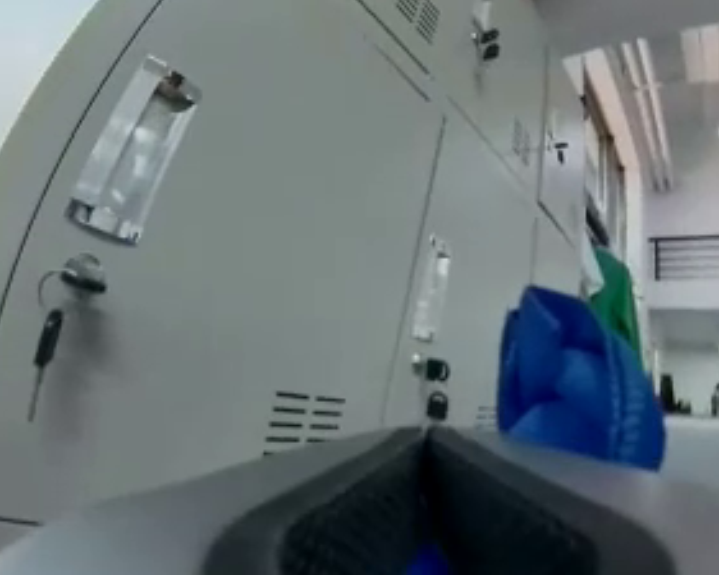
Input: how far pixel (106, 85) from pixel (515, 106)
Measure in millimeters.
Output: 567 mm
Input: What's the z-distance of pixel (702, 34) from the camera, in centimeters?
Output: 313.1 cm
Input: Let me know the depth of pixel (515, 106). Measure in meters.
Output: 0.545 m
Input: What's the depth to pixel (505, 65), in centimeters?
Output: 52.0 cm
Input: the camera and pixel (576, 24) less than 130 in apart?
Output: yes
